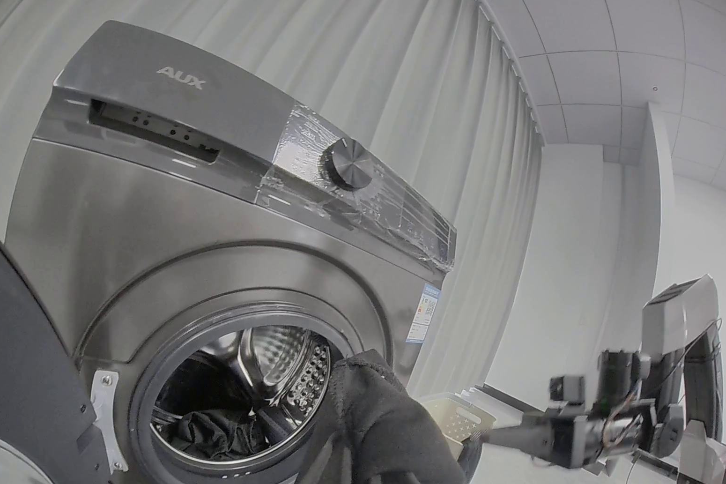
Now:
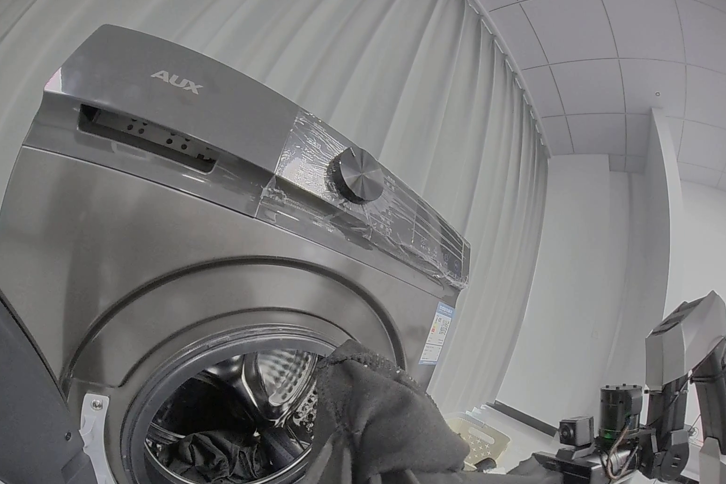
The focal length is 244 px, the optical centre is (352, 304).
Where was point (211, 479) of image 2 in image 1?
[211, 454]
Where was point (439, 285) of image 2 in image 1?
[425, 268]
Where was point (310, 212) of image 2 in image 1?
[304, 198]
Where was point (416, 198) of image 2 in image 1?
[404, 185]
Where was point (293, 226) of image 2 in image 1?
[288, 211]
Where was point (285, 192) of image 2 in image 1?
[282, 181]
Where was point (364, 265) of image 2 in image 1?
[354, 248]
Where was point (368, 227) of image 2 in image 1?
[358, 213]
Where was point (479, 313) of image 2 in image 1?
[469, 297]
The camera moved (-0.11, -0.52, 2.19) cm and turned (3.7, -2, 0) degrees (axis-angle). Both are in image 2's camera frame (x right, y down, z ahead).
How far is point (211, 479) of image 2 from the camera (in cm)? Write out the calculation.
In image 1: (211, 454)
Lens distortion: too large to triangulate
Depth ≈ 31.9 cm
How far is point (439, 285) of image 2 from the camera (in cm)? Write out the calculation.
In image 1: (425, 268)
Lens distortion: small
With the camera's turn undone = (425, 268) rotated by (-3.7, 2, 0) degrees = (434, 284)
Parallax in x = 434 - 439 = -5 px, too small to triangulate
Depth ≈ 37.4 cm
